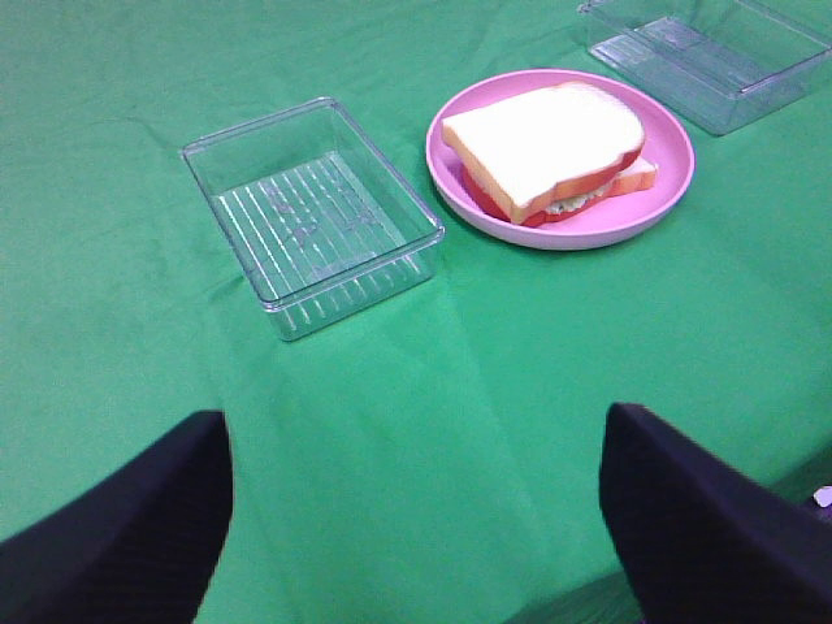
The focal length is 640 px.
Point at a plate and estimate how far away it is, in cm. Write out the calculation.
Pixel: (622, 217)
Edge pixels: (427, 159), (694, 159)
Span in pixels = 694 - 427 = 267 px
Actual span ≈ 20.7 cm
Depth = focal length · actual span / span in pixels = 640 · 20.7 / 267 = 49.6 cm
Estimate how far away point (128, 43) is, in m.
0.706
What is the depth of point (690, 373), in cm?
41.2
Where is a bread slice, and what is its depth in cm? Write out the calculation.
Pixel: (544, 146)
Edge pixels: (470, 176), (627, 106)
Span in pixels = √((627 - 470)² + (176 - 106)²) = 172 px
Actual span ≈ 13.8 cm
Depth = focal length · actual span / span in pixels = 640 · 13.8 / 172 = 51.3 cm
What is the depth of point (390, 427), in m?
0.393
